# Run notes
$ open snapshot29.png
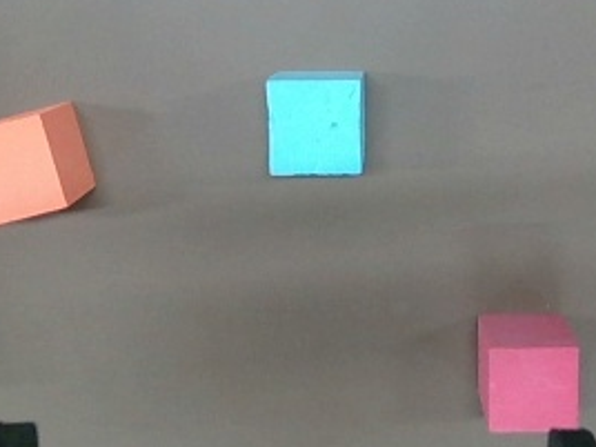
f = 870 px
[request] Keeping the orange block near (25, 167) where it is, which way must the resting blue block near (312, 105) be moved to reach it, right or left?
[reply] left
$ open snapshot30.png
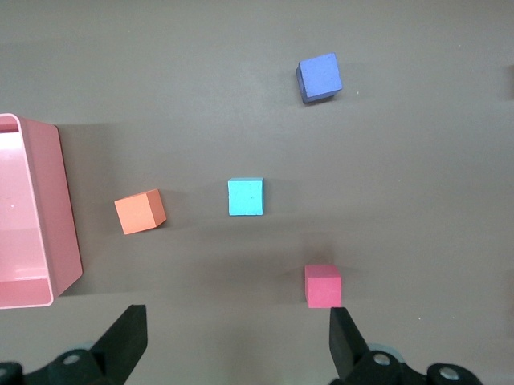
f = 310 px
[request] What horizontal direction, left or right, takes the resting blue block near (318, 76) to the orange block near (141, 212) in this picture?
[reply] left
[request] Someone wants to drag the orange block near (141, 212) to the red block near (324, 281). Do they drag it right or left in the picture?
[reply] right
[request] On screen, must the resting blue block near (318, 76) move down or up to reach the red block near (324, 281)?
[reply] down
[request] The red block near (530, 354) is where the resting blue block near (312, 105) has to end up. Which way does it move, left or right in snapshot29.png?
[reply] right
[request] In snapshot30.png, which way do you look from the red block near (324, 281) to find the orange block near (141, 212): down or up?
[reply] up
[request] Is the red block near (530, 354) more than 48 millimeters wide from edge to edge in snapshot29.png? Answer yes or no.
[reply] yes
